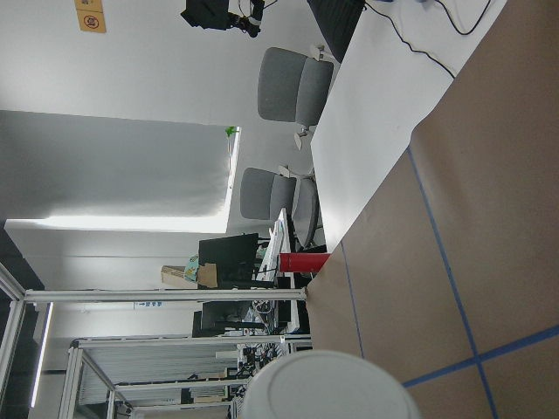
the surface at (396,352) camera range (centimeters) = 81
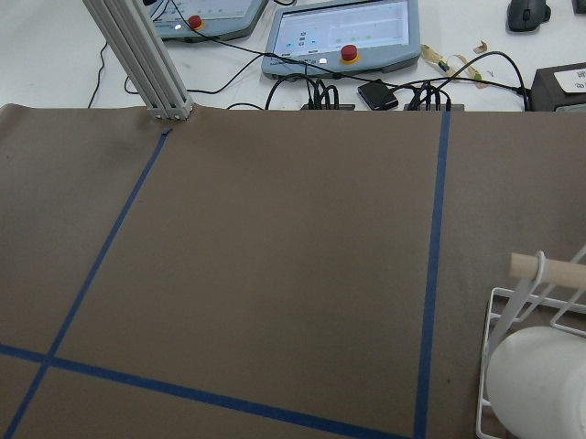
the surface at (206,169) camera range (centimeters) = 58
